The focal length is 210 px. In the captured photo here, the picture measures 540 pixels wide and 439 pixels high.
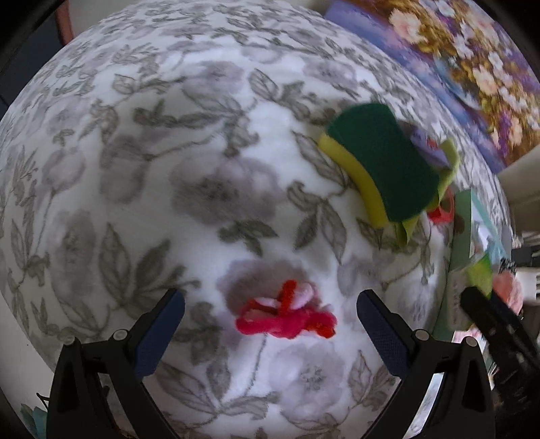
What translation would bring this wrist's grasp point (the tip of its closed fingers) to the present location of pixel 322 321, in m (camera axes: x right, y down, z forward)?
(0.030, 0.016, -0.023)

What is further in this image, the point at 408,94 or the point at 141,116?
the point at 408,94

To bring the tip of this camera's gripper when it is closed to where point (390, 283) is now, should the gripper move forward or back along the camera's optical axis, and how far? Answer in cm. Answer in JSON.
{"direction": "forward", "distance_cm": 2.0}

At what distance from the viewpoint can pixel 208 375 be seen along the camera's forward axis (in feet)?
0.36

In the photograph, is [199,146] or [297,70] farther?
[297,70]

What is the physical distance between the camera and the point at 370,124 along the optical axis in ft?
0.44

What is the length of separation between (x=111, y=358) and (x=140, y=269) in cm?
7.5

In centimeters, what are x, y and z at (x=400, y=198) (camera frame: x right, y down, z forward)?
(9.6, -2.5, 12.9)

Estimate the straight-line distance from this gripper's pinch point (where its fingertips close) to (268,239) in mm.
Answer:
30

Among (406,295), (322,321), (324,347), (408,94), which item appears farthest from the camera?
(408,94)

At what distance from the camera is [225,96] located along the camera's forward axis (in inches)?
5.89

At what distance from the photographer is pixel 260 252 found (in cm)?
13.3

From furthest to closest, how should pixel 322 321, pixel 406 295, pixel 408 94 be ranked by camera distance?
pixel 408 94 > pixel 406 295 > pixel 322 321

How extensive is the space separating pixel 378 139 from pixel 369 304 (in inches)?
4.71

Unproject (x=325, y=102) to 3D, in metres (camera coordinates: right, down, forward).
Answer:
(0.056, -0.129, 0.172)

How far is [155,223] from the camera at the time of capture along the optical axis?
0.398 ft

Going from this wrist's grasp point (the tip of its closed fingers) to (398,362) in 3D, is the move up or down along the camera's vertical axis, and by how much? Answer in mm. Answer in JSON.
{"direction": "down", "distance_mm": 19}

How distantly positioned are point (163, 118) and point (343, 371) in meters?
0.25

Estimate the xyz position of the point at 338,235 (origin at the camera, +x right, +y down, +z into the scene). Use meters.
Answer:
(0.051, 0.003, 0.147)

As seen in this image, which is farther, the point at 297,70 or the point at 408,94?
the point at 408,94

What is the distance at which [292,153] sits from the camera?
151mm

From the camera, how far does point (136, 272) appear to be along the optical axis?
0.370ft

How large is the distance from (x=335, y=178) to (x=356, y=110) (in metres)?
0.06

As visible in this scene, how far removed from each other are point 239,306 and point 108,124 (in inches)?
7.40

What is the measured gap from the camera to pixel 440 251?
0.17 m

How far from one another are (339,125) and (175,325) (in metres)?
0.17

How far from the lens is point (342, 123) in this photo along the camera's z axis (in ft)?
0.44
